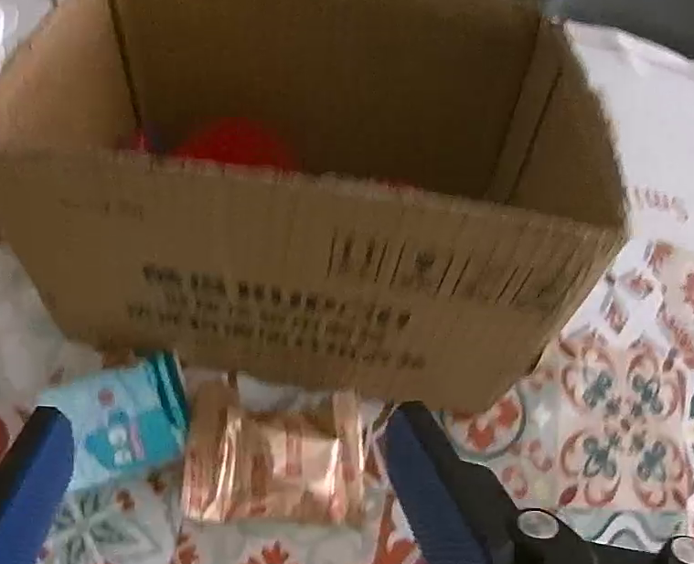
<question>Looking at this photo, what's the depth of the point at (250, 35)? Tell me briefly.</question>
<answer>Close to 0.272 m.</answer>
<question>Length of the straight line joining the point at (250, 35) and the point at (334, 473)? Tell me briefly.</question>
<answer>They're about 0.220 m apart.</answer>
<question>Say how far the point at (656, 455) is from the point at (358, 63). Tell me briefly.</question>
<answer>I get 0.277 m.</answer>
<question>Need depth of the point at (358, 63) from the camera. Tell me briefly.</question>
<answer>Roughly 0.281 m from the viewpoint.</answer>
